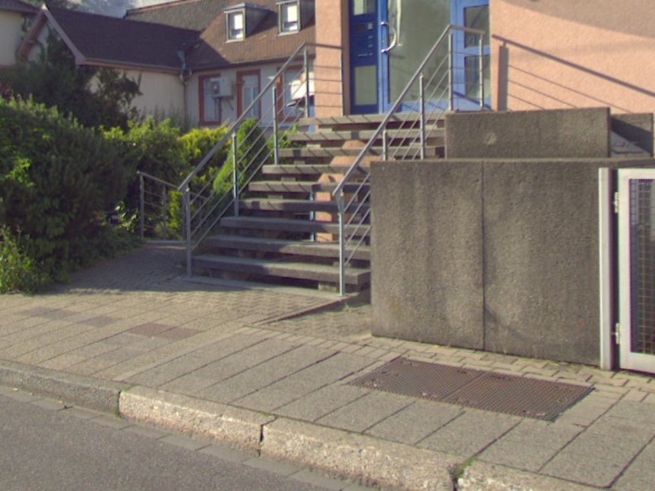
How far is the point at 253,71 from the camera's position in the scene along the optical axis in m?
34.7

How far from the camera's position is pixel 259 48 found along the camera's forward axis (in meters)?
34.8

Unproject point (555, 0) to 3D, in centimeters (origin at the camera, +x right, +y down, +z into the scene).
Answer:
(248, -263, 975)

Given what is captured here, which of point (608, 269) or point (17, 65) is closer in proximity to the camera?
point (608, 269)

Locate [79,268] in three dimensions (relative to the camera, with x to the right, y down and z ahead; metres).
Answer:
(-2.81, 0.26, 9.65)

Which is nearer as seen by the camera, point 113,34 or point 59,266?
point 59,266

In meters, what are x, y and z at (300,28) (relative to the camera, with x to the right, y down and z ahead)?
(-1.11, -8.50, 34.48)

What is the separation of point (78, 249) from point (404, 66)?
5528 millimetres

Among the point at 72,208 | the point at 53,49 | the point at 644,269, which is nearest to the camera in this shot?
the point at 644,269

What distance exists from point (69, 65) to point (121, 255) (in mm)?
23847

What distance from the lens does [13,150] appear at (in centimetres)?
926

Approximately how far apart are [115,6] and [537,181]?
148ft

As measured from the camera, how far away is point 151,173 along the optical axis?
1475 cm

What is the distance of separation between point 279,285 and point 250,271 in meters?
0.46

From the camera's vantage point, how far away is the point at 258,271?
8648 mm

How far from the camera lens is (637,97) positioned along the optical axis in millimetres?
9391

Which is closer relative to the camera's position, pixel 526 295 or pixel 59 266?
pixel 526 295

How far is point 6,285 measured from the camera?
8744mm

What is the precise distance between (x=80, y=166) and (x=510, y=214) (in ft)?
17.9

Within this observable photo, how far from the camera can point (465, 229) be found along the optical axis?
604cm

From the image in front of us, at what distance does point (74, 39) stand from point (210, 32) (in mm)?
7683

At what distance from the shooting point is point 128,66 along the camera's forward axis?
110 feet

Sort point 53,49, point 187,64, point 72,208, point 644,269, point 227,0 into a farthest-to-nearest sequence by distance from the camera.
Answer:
1. point 227,0
2. point 187,64
3. point 53,49
4. point 72,208
5. point 644,269
